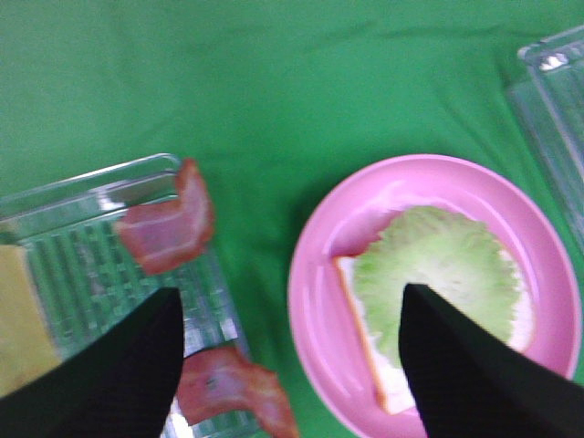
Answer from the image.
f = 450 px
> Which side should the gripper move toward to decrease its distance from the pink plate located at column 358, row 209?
right
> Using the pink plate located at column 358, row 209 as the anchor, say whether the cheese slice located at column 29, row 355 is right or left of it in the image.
left
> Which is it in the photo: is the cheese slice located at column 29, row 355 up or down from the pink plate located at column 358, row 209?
down
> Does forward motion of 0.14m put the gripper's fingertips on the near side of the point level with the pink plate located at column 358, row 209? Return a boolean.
true
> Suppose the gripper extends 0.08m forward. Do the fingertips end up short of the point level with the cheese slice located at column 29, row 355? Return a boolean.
true
